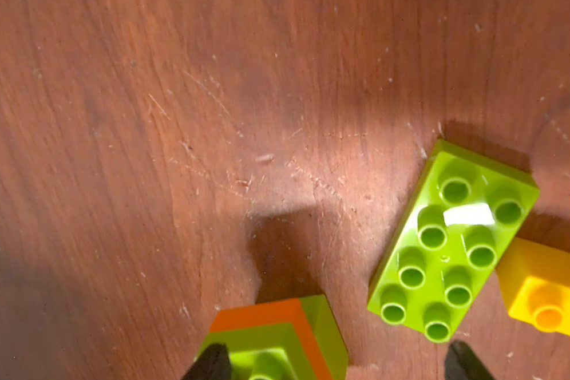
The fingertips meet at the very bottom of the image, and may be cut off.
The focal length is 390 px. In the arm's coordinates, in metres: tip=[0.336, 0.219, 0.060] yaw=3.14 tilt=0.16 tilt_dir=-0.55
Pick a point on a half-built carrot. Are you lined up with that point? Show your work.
Half-built carrot: at (278, 334)
Where the gripper would land: (364, 246)
Offset right in the image: about -0.023 m
Offset up in the image: about -0.011 m
Image right, in the arm's axes = (cos(yaw), sin(yaw)) = (cos(3.14), sin(3.14)) = (-1.000, 0.002)
Image up, in the arm's axes = (-sin(yaw), cos(yaw)) = (-0.002, -1.000)
Move = offset right * image right + offset up * image up = -0.023 * (-1.000, 0.002) + (-0.011) * (-0.002, -1.000) = (0.023, 0.011) m
Goal = tip + move = (0.336, 0.219) + (0.023, 0.011) = (0.359, 0.230) m
Distance to move = sqrt(0.023^2 + 0.011^2) = 0.025 m
Lined up (within 0.02 m)? 0.025 >= 0.02, so no
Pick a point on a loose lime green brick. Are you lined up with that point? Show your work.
Loose lime green brick: at (454, 239)
Where the gripper would land: (364, 246)
Offset right in the image: about 0.029 m
Offset up in the image: about 0.015 m
Image right, in the arm's axes = (cos(yaw), sin(yaw)) = (cos(3.14), sin(3.14)) = (-1.000, 0.002)
Image up, in the arm's axes = (-sin(yaw), cos(yaw)) = (-0.002, -1.000)
Move = offset right * image right + offset up * image up = 0.029 * (-1.000, 0.002) + 0.015 * (-0.002, -1.000) = (-0.029, -0.015) m
Goal = tip + move = (0.336, 0.219) + (-0.029, -0.015) = (0.307, 0.204) m
Distance to move = sqrt((-0.029)^2 + (-0.015)^2) = 0.033 m
Lined up (within 0.02 m)? 0.033 >= 0.02, so no
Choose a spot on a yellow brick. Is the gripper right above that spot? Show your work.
Yellow brick: at (566, 293)
Where the gripper would land: (364, 246)
Offset right in the image: about 0.061 m
Offset up in the image: about 0.005 m, ignoring height (the point only appears below the landing spot because of the viewpoint)
Image right, in the arm's axes = (cos(yaw), sin(yaw)) = (cos(3.14), sin(3.14)) = (-1.000, 0.002)
Image up, in the arm's axes = (-sin(yaw), cos(yaw)) = (-0.002, -1.000)
Move = offset right * image right + offset up * image up = 0.061 * (-1.000, 0.002) + 0.005 * (-0.002, -1.000) = (-0.061, -0.005) m
Goal = tip + move = (0.336, 0.219) + (-0.061, -0.005) = (0.275, 0.214) m
Distance to move = sqrt((-0.061)^2 + (-0.005)^2) = 0.061 m
Lined up (within 0.02 m)? 0.061 >= 0.02, so no
